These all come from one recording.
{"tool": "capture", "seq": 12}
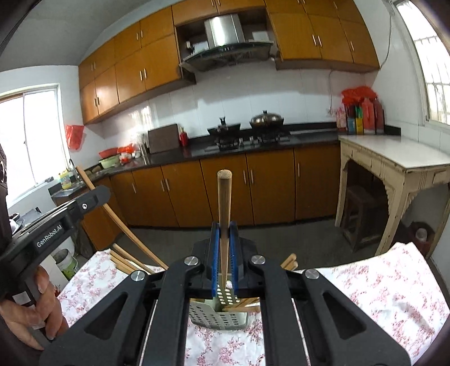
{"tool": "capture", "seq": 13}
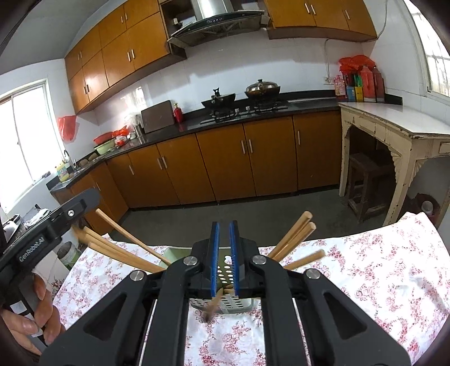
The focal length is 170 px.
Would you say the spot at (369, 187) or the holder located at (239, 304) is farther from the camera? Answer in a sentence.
Comparing the holder located at (239, 304) and the spot at (369, 187), the more distant object is the spot at (369, 187).

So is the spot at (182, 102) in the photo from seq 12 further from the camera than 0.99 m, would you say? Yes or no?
Yes.

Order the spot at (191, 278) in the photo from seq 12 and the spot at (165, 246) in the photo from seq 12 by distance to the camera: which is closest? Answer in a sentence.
Weighing the spot at (191, 278) in the photo from seq 12 against the spot at (165, 246) in the photo from seq 12 for camera distance, the nearer is the spot at (191, 278) in the photo from seq 12.

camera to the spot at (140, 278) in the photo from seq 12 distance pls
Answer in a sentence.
Measured from the camera, the spot at (140, 278) in the photo from seq 12 is 0.06 m away.

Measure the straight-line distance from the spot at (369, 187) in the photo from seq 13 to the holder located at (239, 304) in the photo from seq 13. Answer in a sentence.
The spot at (369, 187) in the photo from seq 13 and the holder located at (239, 304) in the photo from seq 13 are 1.10 m apart.

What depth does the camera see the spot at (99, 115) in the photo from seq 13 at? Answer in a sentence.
The depth of the spot at (99, 115) in the photo from seq 13 is 1.96 m.

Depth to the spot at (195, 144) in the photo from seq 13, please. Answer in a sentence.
In camera coordinates, the spot at (195, 144) in the photo from seq 13 has a depth of 1.37 m.

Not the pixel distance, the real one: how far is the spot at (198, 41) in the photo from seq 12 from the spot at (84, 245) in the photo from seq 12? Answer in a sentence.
The spot at (198, 41) in the photo from seq 12 and the spot at (84, 245) in the photo from seq 12 sit about 2.62 m from each other.

